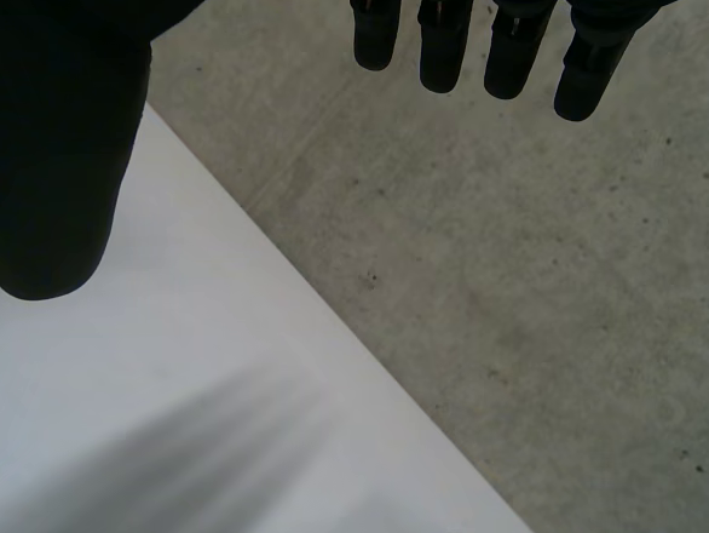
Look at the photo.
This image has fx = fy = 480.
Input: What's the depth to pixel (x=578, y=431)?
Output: about 59.8 cm
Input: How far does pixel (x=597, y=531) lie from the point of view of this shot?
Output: about 60.2 cm
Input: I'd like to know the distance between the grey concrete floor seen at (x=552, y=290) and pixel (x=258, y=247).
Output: about 38.7 cm
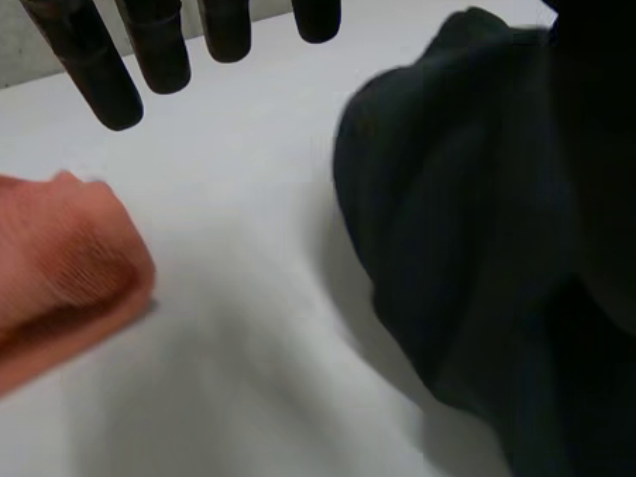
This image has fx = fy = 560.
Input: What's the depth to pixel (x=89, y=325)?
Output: about 24.6 cm
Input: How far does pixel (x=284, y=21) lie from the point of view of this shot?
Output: about 69.3 cm
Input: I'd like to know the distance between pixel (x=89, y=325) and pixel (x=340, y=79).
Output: about 32.8 cm
